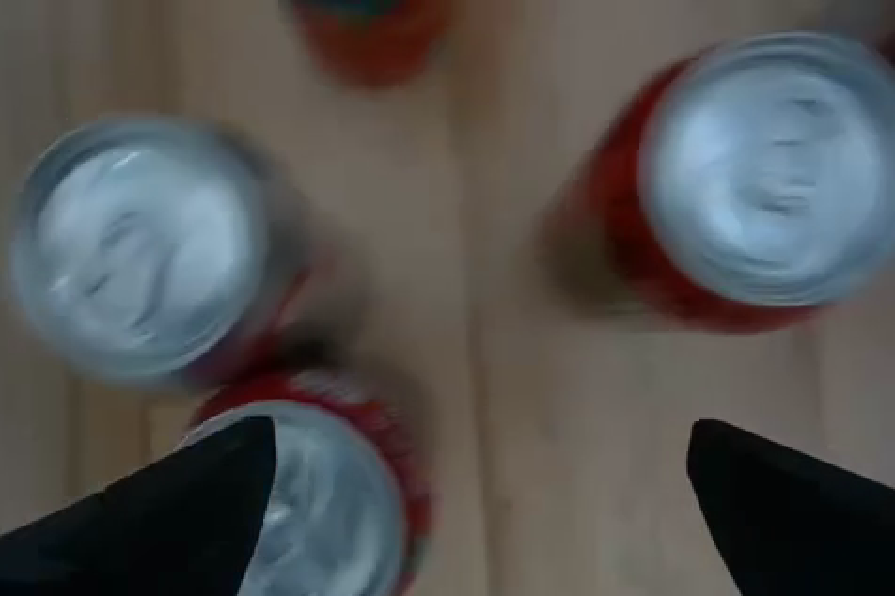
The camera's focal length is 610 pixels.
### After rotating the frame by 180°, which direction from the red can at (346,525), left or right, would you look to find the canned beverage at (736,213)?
left

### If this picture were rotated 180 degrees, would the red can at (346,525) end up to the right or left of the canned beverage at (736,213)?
right

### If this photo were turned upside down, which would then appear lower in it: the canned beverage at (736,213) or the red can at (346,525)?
the canned beverage

